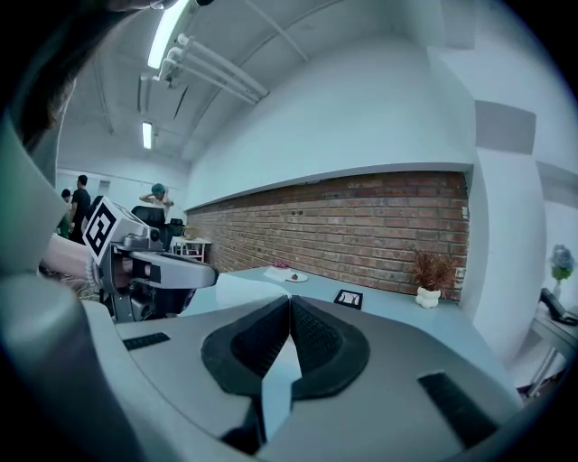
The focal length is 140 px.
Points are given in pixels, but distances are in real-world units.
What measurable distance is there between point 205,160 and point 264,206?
8.629 feet

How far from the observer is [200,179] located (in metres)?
2.729

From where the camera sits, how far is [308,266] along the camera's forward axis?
0.965 m

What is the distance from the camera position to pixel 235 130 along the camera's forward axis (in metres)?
1.811

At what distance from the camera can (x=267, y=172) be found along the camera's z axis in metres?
1.158

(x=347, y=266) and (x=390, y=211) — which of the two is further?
(x=347, y=266)

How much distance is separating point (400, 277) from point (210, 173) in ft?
9.666

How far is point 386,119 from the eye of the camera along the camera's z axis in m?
0.558

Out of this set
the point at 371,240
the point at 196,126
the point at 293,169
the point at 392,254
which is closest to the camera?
the point at 392,254

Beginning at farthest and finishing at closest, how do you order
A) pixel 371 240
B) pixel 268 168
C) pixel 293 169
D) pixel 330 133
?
pixel 268 168 > pixel 293 169 > pixel 330 133 > pixel 371 240

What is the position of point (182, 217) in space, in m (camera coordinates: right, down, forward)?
(-3.655, -0.417, 3.895)

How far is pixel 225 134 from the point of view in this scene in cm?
208.5

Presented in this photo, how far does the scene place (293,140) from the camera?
1.000 m

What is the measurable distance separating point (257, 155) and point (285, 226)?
812 millimetres

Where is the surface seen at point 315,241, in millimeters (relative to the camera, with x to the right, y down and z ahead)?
(173, 79, 951)

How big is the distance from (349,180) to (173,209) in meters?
5.227

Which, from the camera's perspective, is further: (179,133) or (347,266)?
(179,133)

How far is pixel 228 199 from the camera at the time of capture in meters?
1.893

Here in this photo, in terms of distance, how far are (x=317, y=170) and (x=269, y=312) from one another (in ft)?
2.934

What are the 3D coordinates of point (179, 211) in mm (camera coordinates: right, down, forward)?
(-3773, -630, 3831)

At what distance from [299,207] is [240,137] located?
1459mm

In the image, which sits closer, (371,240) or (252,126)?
(371,240)

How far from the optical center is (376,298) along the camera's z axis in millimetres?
555
